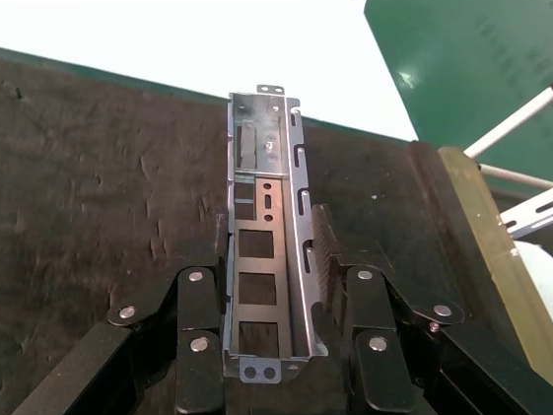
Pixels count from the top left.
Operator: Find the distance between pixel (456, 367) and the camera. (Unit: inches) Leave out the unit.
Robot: 3.9
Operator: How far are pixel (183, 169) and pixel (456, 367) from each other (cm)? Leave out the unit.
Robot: 16.7
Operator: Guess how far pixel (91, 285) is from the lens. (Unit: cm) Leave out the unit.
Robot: 17.6
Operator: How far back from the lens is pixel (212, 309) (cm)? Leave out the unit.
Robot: 10.5
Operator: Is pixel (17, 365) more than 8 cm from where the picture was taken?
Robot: yes
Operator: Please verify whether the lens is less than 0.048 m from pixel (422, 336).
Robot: no
